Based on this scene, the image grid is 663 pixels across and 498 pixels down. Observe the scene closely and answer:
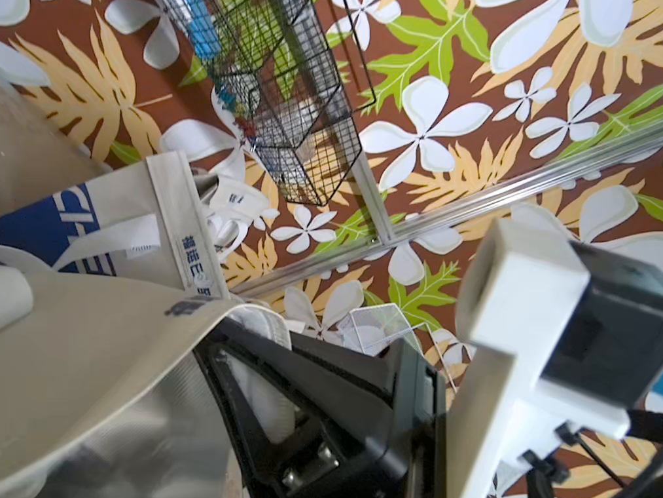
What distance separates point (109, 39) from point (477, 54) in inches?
21.04

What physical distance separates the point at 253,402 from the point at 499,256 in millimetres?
106

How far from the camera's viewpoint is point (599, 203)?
0.931 m

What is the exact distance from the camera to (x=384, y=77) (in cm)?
72.2

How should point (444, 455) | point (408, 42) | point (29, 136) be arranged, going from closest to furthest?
point (444, 455), point (29, 136), point (408, 42)

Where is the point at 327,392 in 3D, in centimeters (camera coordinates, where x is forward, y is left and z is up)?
(15.7, 0.3, -4.8)

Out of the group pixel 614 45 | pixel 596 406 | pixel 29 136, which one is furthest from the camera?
pixel 614 45

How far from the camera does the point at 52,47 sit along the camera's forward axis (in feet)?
1.813

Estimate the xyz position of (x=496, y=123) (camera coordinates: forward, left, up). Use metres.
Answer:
(0.854, -0.275, 0.201)

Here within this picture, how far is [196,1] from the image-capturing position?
0.455 meters

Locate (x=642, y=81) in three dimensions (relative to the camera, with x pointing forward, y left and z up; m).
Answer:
(0.858, -0.498, 0.254)

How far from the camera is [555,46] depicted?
759 mm

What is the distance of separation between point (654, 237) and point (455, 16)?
50.4 cm

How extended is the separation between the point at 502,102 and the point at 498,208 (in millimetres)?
234

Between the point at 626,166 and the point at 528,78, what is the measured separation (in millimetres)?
304

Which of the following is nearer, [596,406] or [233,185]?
[596,406]

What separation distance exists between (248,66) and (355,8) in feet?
0.523

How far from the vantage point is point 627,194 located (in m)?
0.925

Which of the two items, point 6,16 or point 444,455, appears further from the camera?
point 6,16

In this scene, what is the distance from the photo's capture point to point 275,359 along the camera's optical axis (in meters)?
0.161

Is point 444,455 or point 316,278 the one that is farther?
point 316,278

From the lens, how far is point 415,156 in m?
0.868

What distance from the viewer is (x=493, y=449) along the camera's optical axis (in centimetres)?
13.9
